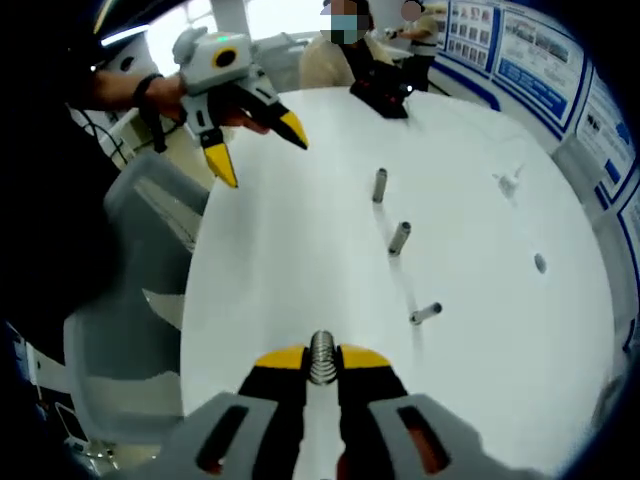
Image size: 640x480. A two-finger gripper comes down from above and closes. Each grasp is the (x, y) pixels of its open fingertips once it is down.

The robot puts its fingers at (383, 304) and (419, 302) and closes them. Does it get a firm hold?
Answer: No

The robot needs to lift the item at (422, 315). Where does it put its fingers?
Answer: [[406, 313], [441, 320]]

